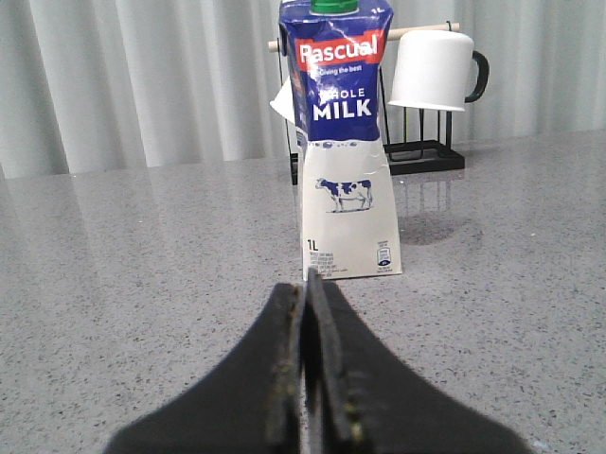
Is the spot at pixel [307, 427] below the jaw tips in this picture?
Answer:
yes
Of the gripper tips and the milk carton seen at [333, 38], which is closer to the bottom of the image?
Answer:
the gripper tips
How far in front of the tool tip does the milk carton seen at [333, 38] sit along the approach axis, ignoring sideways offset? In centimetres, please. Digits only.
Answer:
21.2
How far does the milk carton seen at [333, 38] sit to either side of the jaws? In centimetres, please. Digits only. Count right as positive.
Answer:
2.2
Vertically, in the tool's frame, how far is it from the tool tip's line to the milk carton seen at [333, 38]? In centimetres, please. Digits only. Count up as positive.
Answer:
6.9
